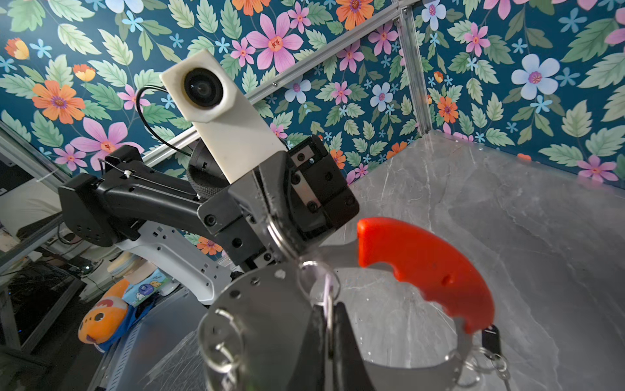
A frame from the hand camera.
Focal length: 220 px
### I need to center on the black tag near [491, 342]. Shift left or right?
right

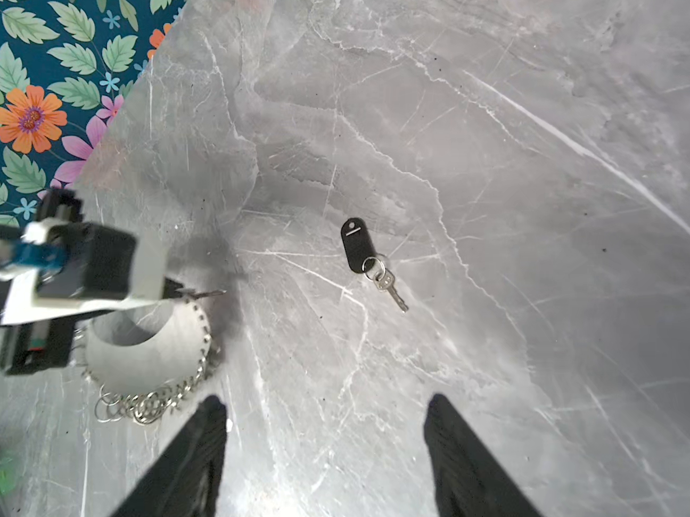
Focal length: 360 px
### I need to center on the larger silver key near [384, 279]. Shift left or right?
right

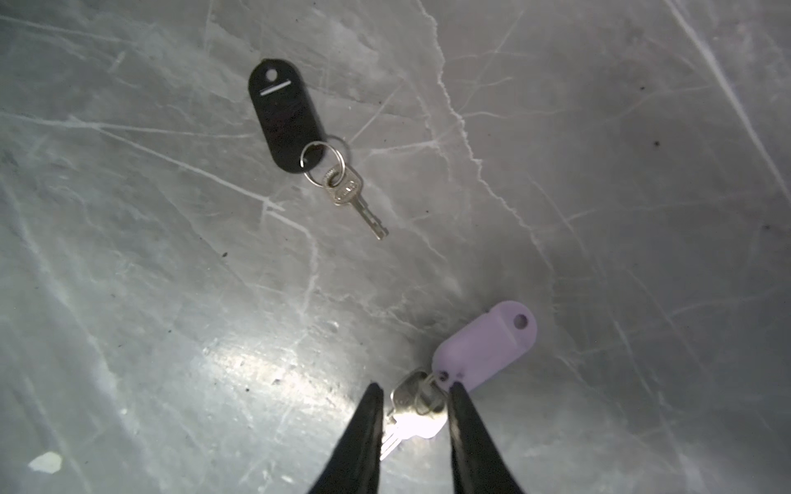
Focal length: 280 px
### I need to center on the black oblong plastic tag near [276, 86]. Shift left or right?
left

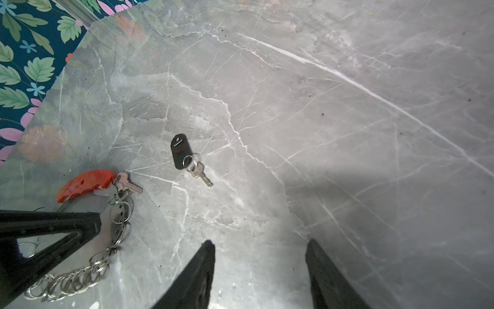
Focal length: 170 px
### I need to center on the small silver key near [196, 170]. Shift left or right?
left

